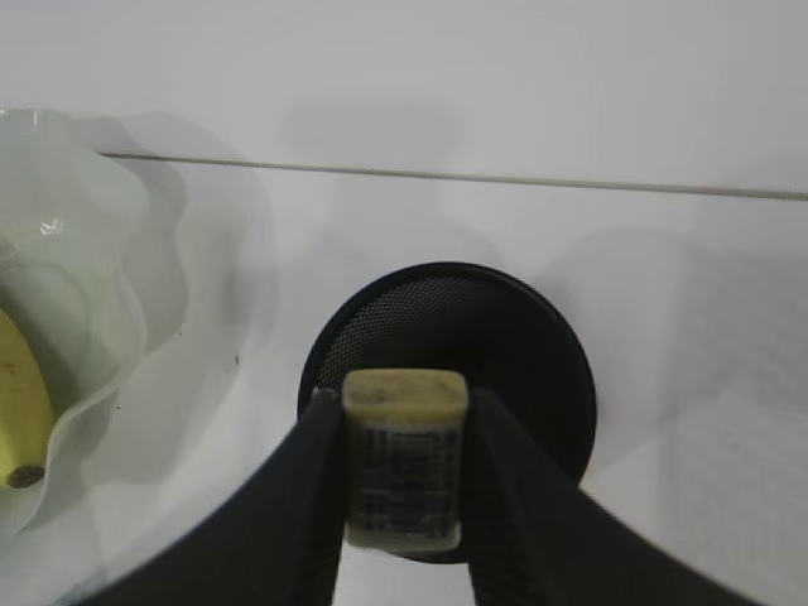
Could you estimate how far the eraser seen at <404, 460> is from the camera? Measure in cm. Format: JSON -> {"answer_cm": 10.8}
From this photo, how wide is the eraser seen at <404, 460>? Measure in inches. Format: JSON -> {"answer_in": 0.7}
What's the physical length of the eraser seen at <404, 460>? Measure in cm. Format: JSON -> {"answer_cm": 3.4}
